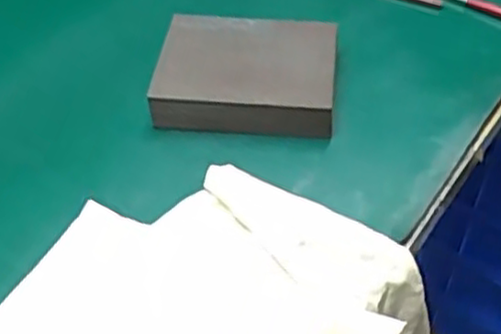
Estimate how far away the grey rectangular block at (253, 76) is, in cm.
40.6
